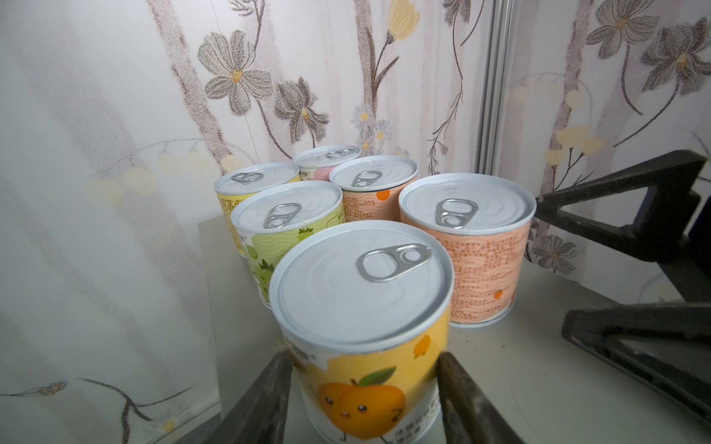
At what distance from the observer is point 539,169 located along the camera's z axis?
634 millimetres

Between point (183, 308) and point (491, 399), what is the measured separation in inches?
18.72

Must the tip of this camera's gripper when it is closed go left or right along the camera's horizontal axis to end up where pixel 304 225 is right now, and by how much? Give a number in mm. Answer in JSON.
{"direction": "left", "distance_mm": 34}

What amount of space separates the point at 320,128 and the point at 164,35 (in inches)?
9.09

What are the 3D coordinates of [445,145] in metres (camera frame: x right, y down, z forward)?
(0.216, -0.181, 0.657)

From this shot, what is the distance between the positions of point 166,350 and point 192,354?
0.142ft

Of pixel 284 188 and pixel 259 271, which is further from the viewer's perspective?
pixel 284 188

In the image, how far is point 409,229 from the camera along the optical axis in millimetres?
124

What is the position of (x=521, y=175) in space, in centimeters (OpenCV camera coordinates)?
(43.0, -11.2, 67.6)

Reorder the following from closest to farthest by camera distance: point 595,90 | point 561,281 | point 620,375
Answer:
point 620,375
point 561,281
point 595,90

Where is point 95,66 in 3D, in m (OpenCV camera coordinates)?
(-0.308, -0.163, 0.284)

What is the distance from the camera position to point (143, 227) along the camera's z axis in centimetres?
35.3

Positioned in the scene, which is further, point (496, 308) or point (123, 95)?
point (123, 95)

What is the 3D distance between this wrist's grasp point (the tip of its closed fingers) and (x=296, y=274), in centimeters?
4.1

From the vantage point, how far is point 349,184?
7.57 inches

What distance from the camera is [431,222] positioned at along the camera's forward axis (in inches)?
5.21

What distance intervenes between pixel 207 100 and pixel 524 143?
2.308 feet

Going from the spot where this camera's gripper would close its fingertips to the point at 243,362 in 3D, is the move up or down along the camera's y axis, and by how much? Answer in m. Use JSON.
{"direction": "down", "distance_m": 0.027}

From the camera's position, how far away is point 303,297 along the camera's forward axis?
0.093m

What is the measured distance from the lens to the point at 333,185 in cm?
18.9

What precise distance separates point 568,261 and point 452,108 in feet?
1.575

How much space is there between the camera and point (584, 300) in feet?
0.497

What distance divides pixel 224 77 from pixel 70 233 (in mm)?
272

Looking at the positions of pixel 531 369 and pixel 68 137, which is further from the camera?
pixel 68 137

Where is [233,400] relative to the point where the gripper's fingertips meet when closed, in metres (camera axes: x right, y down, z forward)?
(-0.065, 0.035, 0.032)

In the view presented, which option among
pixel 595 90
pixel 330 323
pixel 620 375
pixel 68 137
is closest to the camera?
pixel 330 323

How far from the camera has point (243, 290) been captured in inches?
7.66
